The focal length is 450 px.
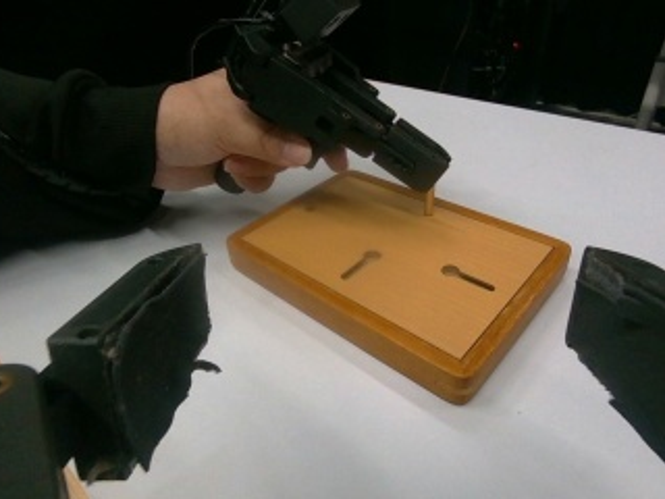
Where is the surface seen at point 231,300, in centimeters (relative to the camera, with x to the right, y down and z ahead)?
(-6.0, 3.0, 27.0)

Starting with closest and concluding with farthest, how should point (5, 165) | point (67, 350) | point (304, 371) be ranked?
point (67, 350) → point (304, 371) → point (5, 165)

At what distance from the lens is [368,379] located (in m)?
0.216

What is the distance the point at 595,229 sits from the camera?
0.298 metres

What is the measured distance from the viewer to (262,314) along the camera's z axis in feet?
0.846

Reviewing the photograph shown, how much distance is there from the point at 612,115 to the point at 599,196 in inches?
68.68

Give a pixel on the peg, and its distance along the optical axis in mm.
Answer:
(429, 200), 280 mm

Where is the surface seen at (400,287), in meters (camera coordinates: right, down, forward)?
(0.035, 0.020, 0.235)

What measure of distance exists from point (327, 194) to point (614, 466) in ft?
0.736

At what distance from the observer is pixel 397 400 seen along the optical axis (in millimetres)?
205

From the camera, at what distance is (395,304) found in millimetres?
224

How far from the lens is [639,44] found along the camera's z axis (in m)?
1.569

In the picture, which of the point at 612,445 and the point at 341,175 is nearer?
the point at 612,445

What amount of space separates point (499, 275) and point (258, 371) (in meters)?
0.134

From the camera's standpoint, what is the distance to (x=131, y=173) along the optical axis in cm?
30.4

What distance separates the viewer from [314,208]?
307 millimetres

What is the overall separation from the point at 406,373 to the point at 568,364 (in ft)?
0.255

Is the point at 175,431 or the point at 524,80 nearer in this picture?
the point at 175,431
